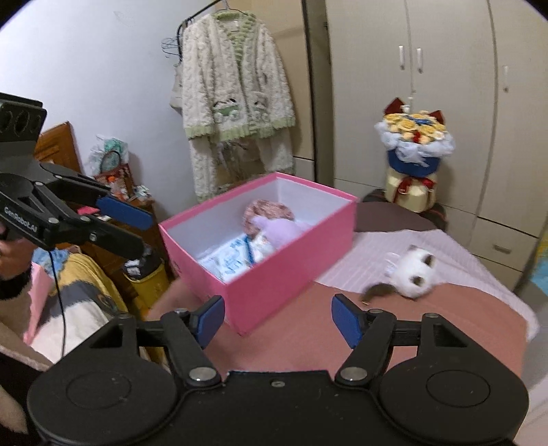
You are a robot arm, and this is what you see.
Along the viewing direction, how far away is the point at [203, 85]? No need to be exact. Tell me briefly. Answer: In this image, the depth of the point at [203, 85] is roughly 90 cm.
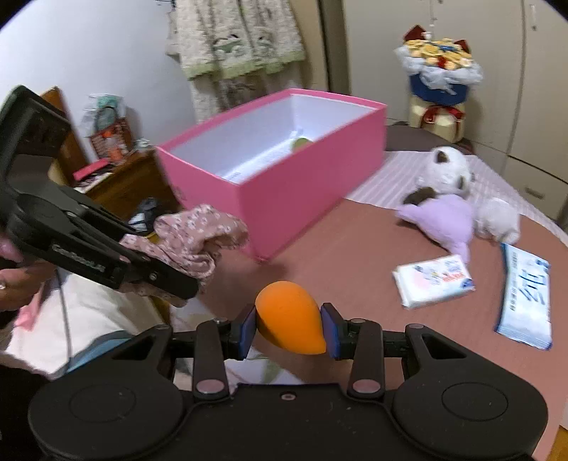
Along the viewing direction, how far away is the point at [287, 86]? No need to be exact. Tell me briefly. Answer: In this image, the depth of the point at [287, 86] is roughly 116 cm.
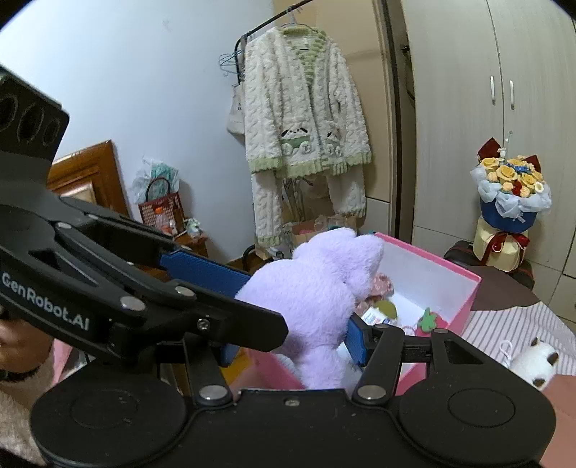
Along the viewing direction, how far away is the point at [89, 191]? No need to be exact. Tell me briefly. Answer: In this image, the depth of the point at [89, 191] is roughly 102 cm.
